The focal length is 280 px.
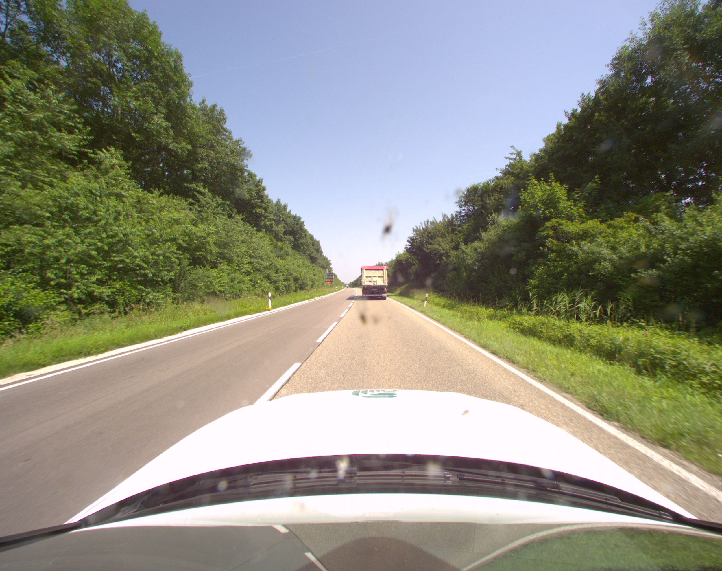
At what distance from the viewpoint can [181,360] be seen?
5.92 meters

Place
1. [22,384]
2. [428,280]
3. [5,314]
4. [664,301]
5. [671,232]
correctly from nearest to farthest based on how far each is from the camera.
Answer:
1. [22,384]
2. [664,301]
3. [5,314]
4. [671,232]
5. [428,280]

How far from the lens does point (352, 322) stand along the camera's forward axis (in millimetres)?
11554

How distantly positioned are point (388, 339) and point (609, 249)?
8.19m

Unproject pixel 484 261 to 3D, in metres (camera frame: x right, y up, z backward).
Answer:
(8.14, 1.57, -18.07)

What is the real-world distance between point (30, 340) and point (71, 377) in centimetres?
377

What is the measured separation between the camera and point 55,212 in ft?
35.7

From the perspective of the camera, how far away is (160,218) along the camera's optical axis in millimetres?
14090

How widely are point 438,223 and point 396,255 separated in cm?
1913

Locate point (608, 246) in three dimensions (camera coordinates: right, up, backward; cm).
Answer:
(848, 132, -929)

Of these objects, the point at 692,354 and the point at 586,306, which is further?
the point at 586,306

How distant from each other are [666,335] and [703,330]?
1.85 ft

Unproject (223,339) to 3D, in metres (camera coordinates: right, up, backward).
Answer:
(-3.84, -1.50, -8.05)

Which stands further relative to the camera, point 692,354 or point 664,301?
point 664,301

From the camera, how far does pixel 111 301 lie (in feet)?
37.9

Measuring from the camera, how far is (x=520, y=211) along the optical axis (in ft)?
49.0

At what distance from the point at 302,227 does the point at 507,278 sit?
181 feet

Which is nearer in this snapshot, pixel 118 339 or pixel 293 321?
pixel 118 339

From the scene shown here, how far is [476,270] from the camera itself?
18.9 metres

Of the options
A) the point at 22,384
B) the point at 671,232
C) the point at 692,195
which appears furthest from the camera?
the point at 692,195

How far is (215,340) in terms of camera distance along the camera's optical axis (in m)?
7.89

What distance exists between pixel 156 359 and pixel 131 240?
9.60 metres

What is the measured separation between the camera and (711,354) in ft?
13.1
